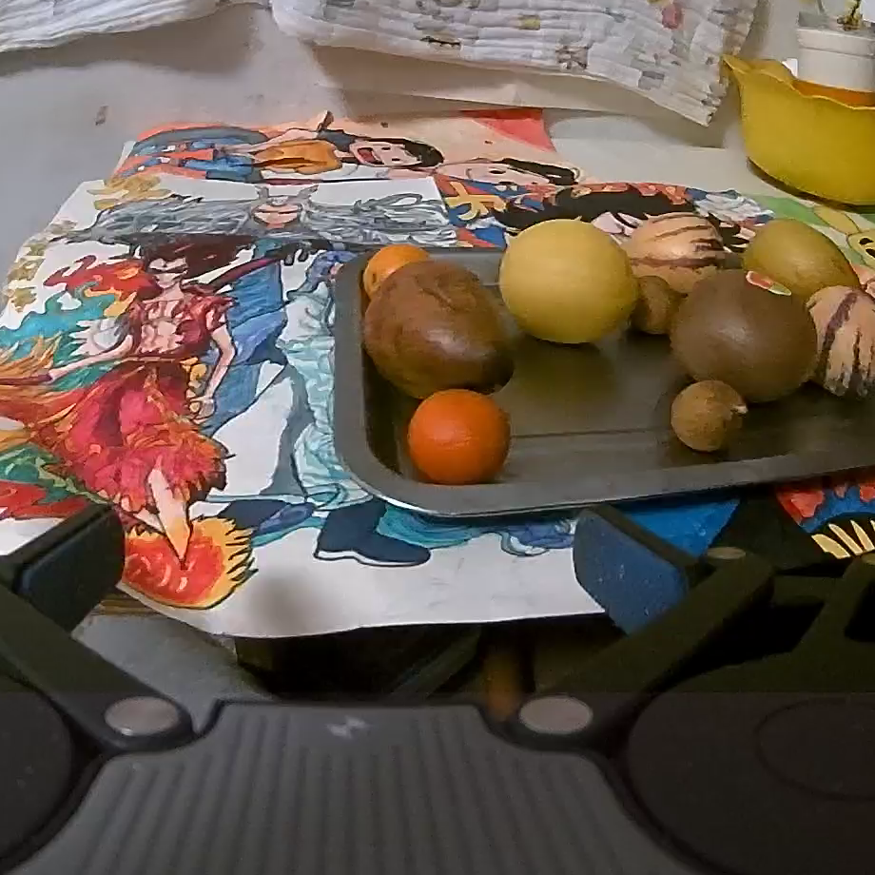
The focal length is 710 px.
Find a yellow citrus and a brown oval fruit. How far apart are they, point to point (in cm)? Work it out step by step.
Yellow citrus: at (567, 281), depth ≈ 29.2 cm
Brown oval fruit: at (432, 328), depth ≈ 24.4 cm
Gap across the image ≈ 6.8 cm
Depth gap = 29.2 - 24.4 = 4.8 cm
Straight-line distance = √(gap across the image² + depth gap²) = √(6.8² + 4.8²) = 8.3 cm
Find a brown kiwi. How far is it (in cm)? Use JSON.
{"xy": [743, 336], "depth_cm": 24.7}
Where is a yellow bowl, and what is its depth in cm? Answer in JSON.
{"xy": [828, 145], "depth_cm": 47.5}
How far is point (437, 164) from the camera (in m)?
0.569
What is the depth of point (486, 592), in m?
0.189
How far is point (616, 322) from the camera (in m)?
0.297
